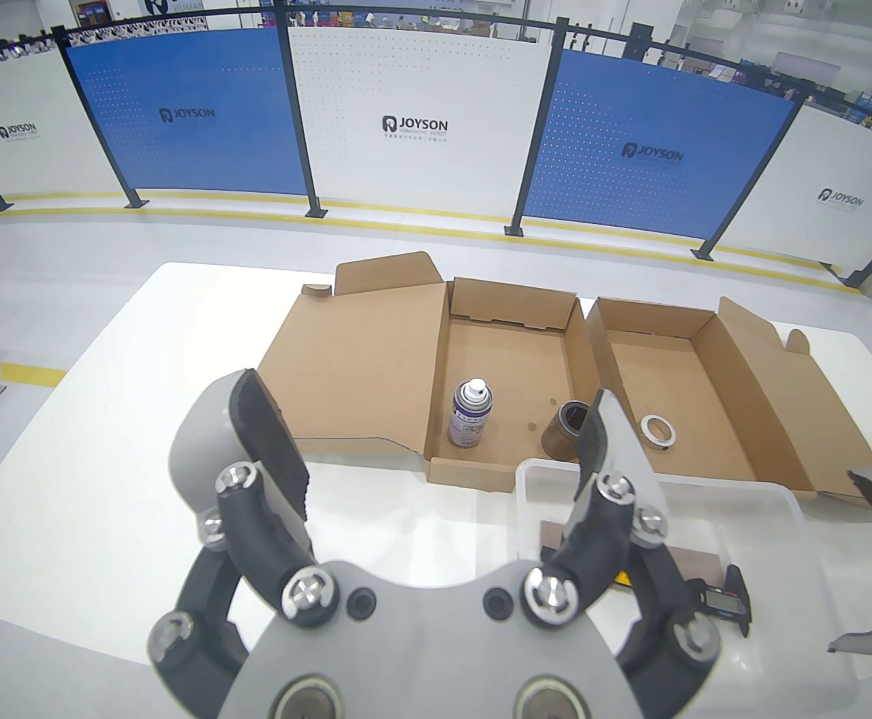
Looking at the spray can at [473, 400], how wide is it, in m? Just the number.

0.041

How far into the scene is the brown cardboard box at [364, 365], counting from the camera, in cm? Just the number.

44.9

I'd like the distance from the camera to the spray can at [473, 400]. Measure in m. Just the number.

0.350

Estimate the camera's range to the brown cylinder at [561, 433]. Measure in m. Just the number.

0.385

